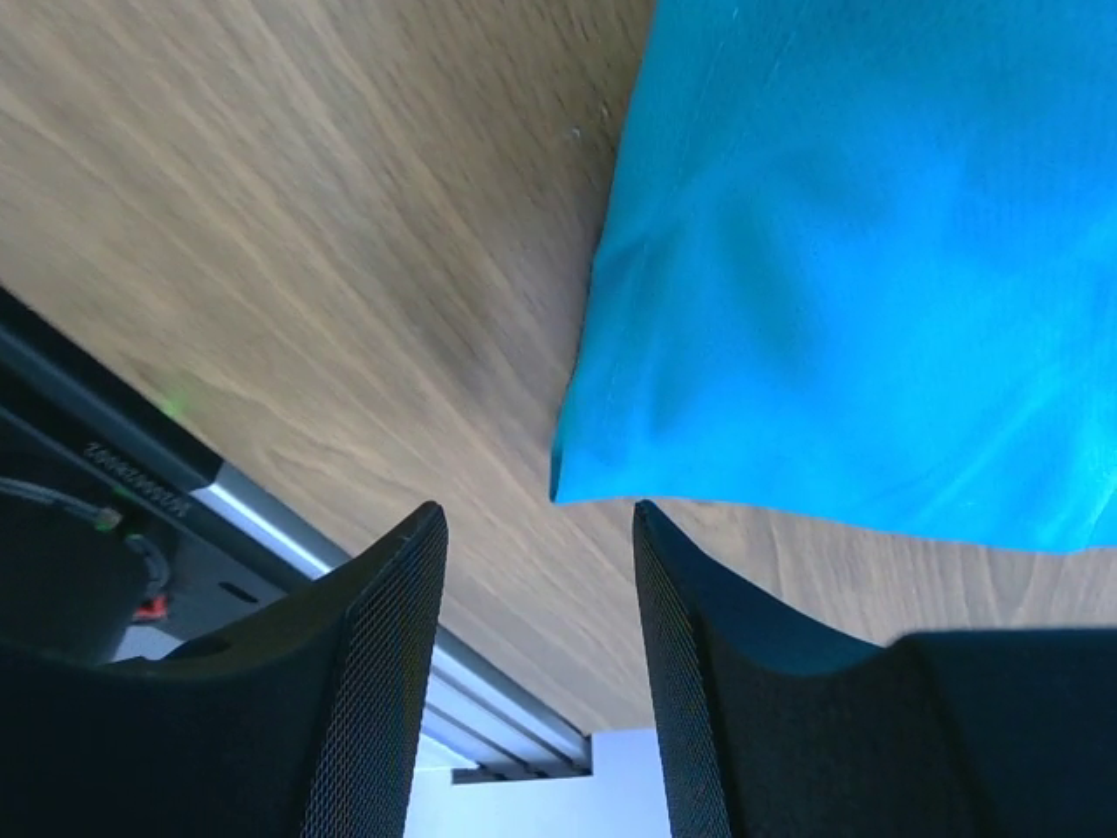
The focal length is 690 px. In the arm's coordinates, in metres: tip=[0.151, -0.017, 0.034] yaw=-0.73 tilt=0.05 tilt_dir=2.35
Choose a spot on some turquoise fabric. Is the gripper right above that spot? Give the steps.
Turquoise fabric: pixel (850, 318)
Going straight down, the gripper lands at: (542, 419)
Error right in the picture ≈ 0.062 m
Error up in the picture ≈ 0.037 m
Picture right, in the arm's axes = (cos(yaw), sin(yaw)) = (cos(-0.73), sin(-0.73)) = (0.745, -0.667)
Picture up, in the arm's axes = (-sin(yaw), cos(yaw)) = (0.667, 0.745)
Move = error right × picture right + error up × picture up = 0.062 × (0.745, -0.667) + 0.037 × (0.667, 0.745) = (0.071, -0.014) m
Goal = tip + move = (0.151, -0.017) + (0.071, -0.014) = (0.222, -0.031) m
Length of the move = √(0.071² + (-0.014)²) = 0.072 m
Lined up (within 0.02 m)? 0.072 ≥ 0.02, so no
